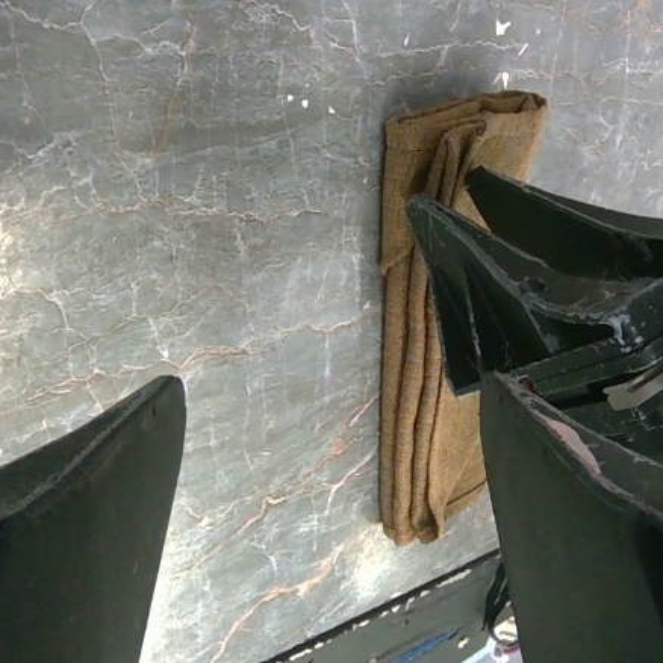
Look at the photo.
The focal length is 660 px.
With the gripper as reference, the cloth @ x=480, y=132 sits to the right.
The along-axis distance from the fingertips to the cloth @ x=480, y=132 works out to 15.0 cm.
